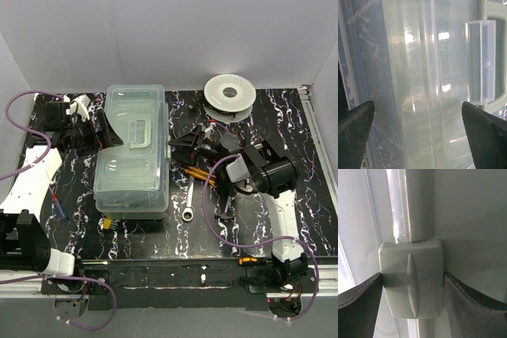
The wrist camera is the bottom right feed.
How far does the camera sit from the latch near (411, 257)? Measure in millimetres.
approx. 127 millimetres
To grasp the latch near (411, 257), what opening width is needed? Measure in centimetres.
approx. 5.4 centimetres
